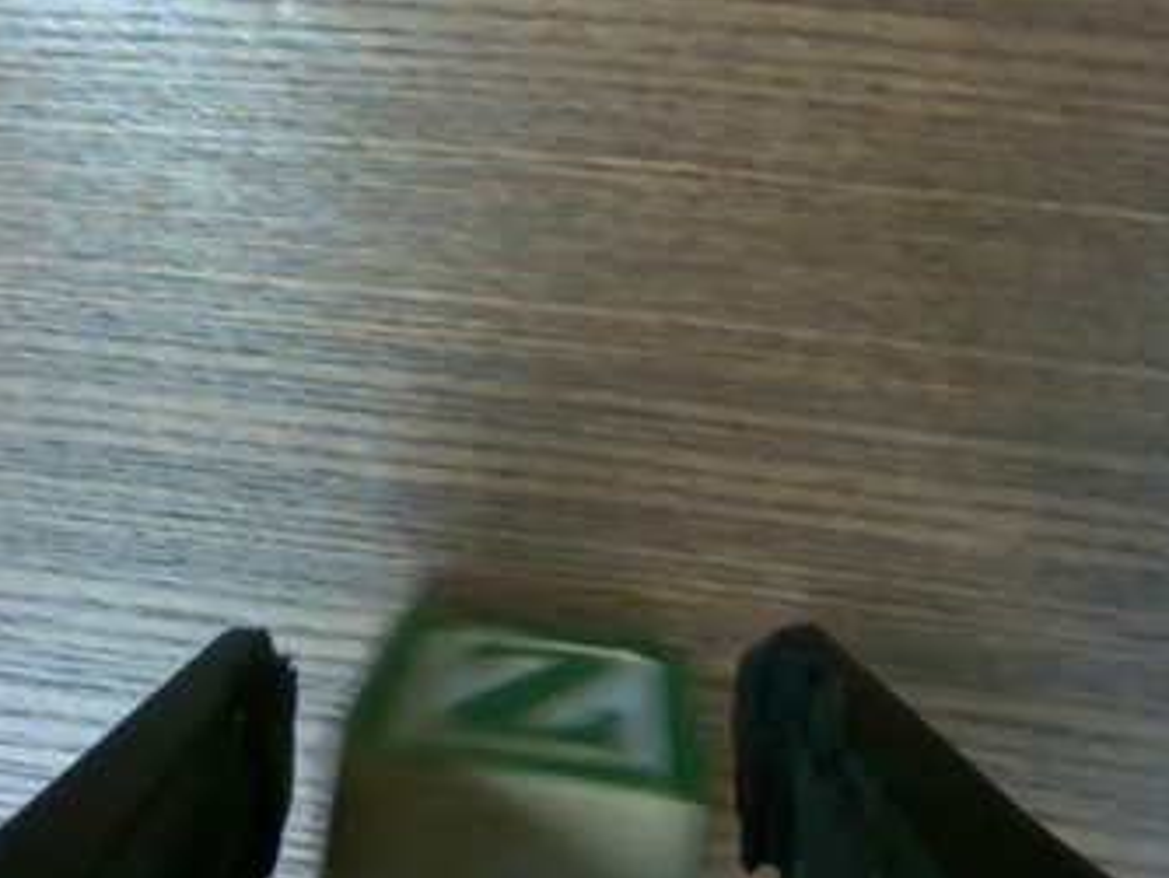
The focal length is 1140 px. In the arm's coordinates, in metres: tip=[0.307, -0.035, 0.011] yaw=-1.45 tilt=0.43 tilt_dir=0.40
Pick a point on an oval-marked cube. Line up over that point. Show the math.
Oval-marked cube: pixel (523, 778)
Where the gripper would land: (522, 691)
Gap right in the picture ~ 0.002 m
Gap up in the picture ~ -0.004 m
Picture right, in the arm's axes = (cos(yaw), sin(yaw)) = (cos(-1.45), sin(-1.45)) = (0.121, -0.993)
Picture up, in the arm's axes = (-sin(yaw), cos(yaw)) = (0.993, 0.121)
Move = gap right * picture right + gap up * picture up = 0.002 * (0.121, -0.993) + (-0.004) * (0.993, 0.121) = (-0.004, -0.002) m
Goal = tip + move = (0.307, -0.035) + (-0.004, -0.002) = (0.303, -0.037) m
Distance to move = sqrt((-0.004)**2 + (-0.002)**2) = 0.004 m
Lined up before moving (within 0.02 m)? 0.004 < 0.02, so yes
